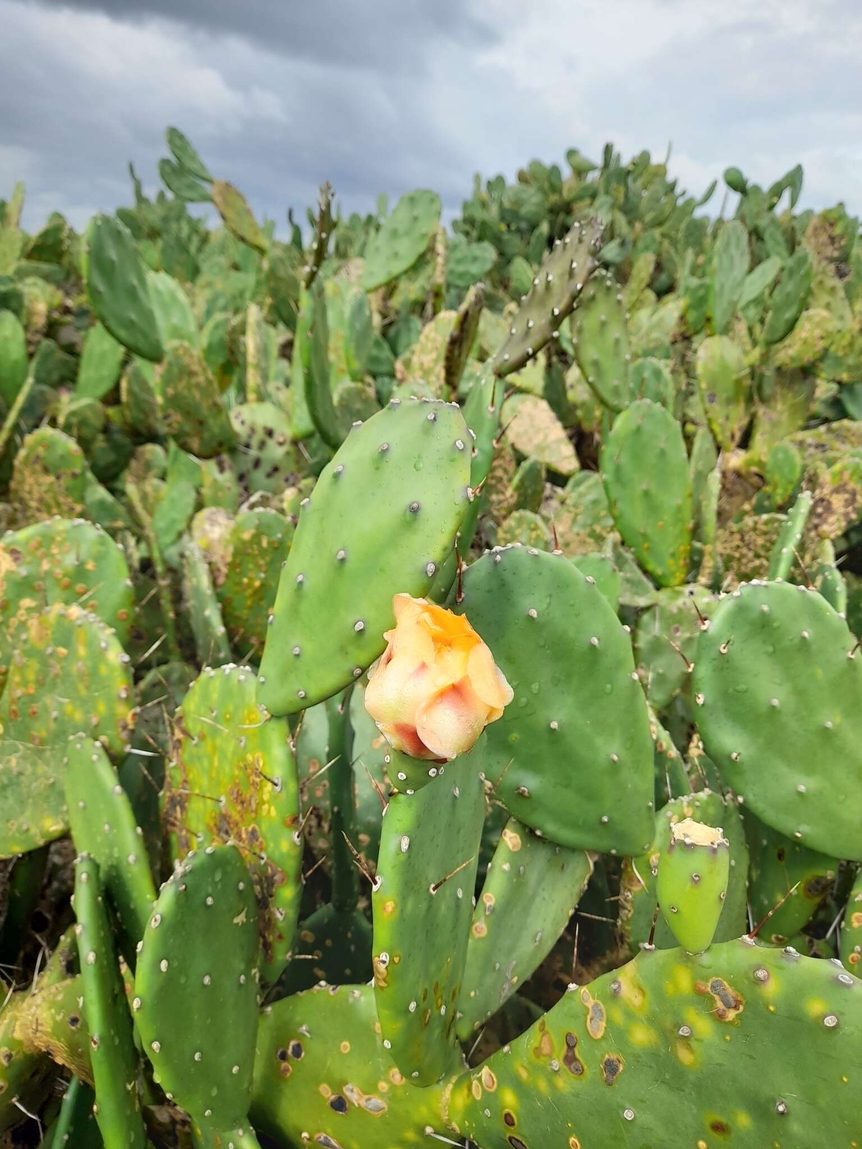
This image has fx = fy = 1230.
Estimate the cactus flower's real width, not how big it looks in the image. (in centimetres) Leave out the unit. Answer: 5.5
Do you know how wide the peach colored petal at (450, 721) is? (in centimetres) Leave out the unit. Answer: 2.6
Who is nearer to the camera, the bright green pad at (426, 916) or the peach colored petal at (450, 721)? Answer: peach colored petal
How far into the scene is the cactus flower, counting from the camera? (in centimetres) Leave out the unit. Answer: 48.9
